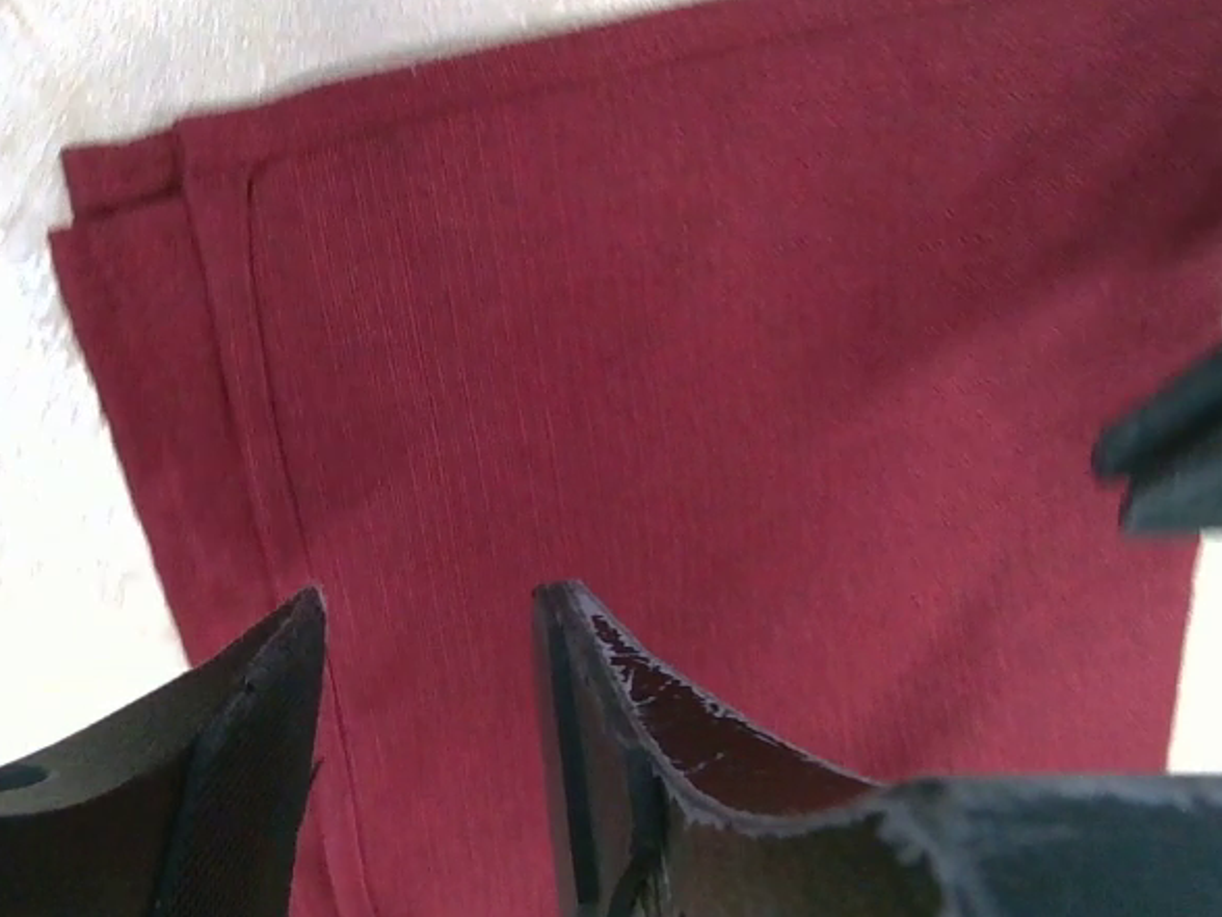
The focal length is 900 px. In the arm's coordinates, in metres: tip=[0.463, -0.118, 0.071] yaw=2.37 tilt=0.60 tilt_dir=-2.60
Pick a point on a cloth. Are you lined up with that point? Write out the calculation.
Cloth: pixel (668, 306)
Spot straight below the gripper: (414, 515)
Gap right in the image ≈ 0.055 m
Gap up in the image ≈ 0.044 m
Image right, in the arm's axes = (cos(yaw), sin(yaw)) = (cos(2.37), sin(2.37)) = (-0.717, 0.697)
Image up, in the arm's axes = (-sin(yaw), cos(yaw)) = (-0.697, -0.717)
Move = gap right * image right + gap up * image up = 0.055 * (-0.717, 0.697) + 0.044 * (-0.697, -0.717) = (-0.070, 0.007) m
Goal = tip + move = (0.463, -0.118) + (-0.070, 0.007) = (0.393, -0.111) m
Length of the move = sqrt((-0.070)^2 + 0.007^2) = 0.070 m
Lined up (within 0.02 m)? 0.070 >= 0.02, so no
